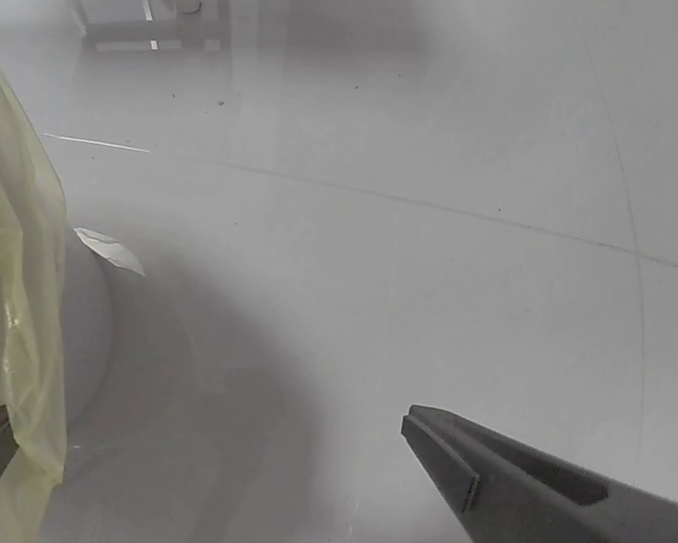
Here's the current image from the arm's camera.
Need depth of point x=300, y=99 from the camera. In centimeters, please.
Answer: I'd estimate 34.4 centimeters.
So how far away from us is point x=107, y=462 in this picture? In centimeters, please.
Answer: Maybe 23.7 centimeters.
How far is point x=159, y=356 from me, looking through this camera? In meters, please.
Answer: 0.264 meters, roughly.
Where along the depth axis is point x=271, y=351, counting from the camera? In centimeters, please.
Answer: Maybe 28.4 centimeters.
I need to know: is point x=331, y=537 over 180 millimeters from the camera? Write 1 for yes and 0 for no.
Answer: 1
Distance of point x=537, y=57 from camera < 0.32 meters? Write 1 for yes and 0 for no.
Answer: 0
